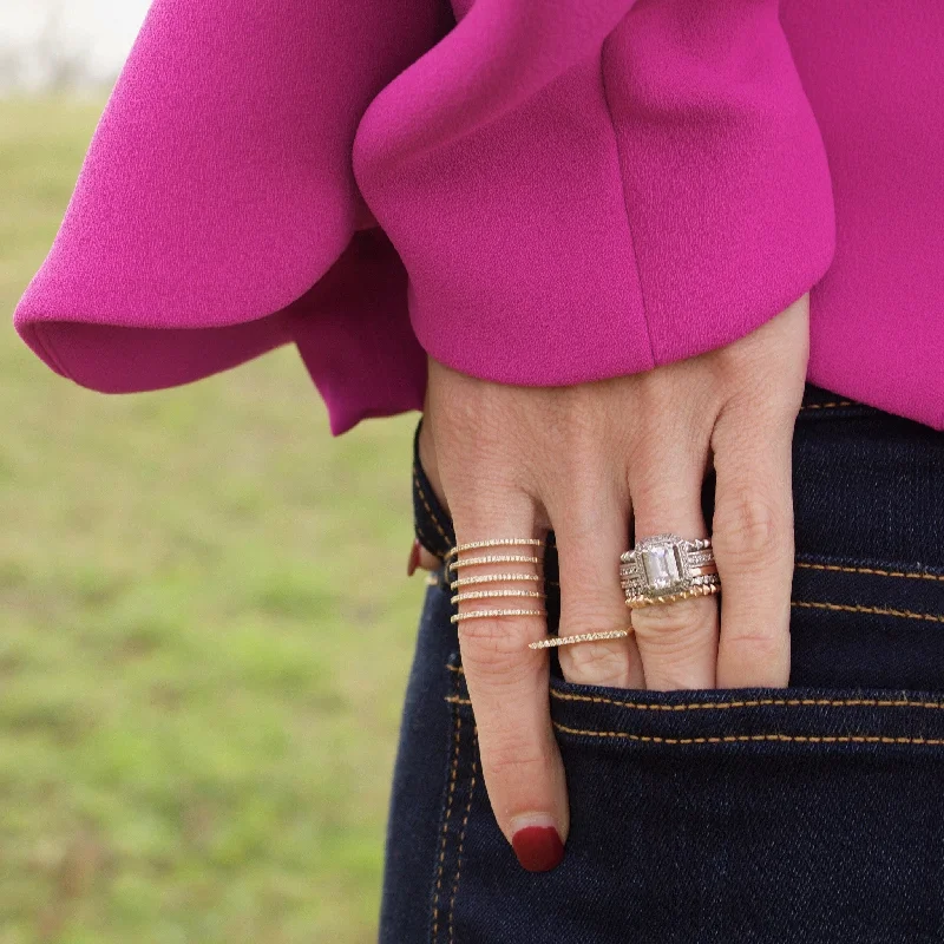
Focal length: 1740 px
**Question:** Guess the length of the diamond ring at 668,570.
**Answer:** 19 mm.

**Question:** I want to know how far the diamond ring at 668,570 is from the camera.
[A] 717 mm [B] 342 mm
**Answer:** B

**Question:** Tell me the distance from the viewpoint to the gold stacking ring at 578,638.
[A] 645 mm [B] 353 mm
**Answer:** B

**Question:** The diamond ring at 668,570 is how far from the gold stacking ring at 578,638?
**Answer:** 25 mm.

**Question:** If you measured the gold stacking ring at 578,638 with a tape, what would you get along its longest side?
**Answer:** 21 mm.

